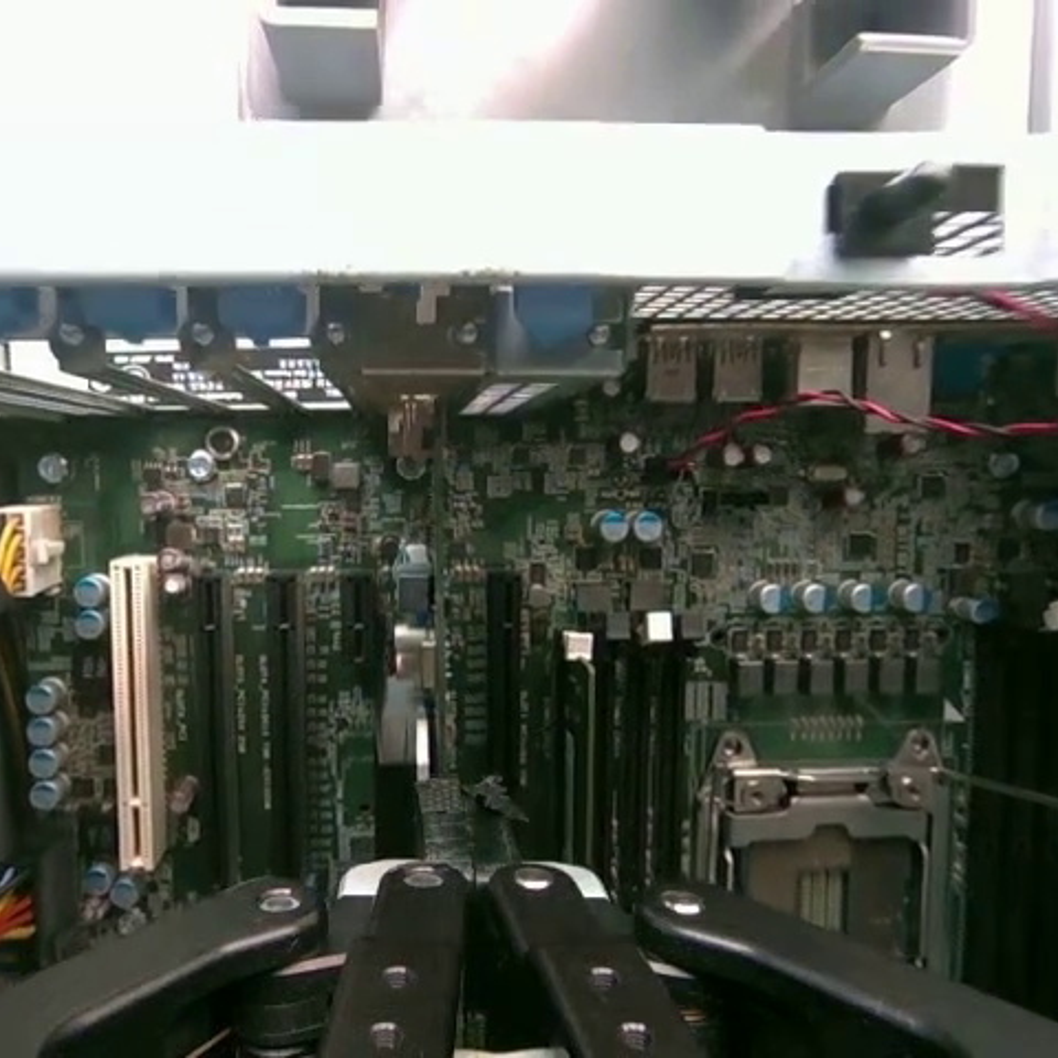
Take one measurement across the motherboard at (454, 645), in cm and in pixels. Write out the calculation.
True span ≈ 27.3 cm
Edge pixels: (27, 637), (971, 655)
Apparent span = √((971 − 27)² + (655 − 637)²) = 944 px
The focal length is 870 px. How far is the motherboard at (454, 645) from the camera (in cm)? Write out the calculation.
Depth = focal length × true span / apparent span = 870 × 27.3 / 944 = 25.2 cm
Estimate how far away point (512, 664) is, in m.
0.244
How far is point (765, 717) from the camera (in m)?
0.251
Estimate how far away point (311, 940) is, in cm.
9.6
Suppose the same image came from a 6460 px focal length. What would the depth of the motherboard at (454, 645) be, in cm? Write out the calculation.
Depth = focal length × true span / apparent span = 6460 × 27.3 / 944 = 186.8 cm
